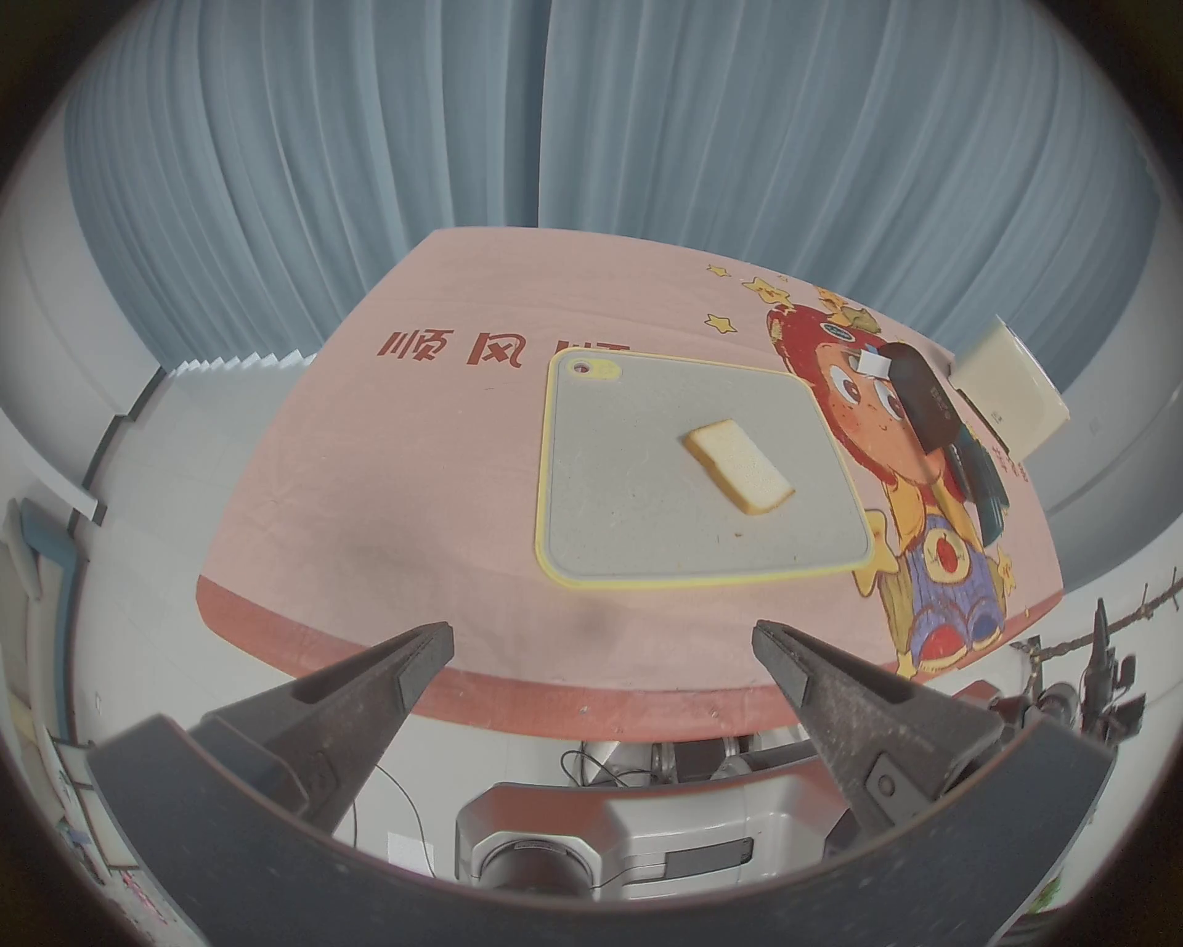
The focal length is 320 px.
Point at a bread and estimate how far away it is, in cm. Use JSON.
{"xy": [737, 465], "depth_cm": 21.6}
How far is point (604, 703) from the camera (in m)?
0.148
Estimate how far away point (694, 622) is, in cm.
17.2
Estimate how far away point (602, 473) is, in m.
0.215
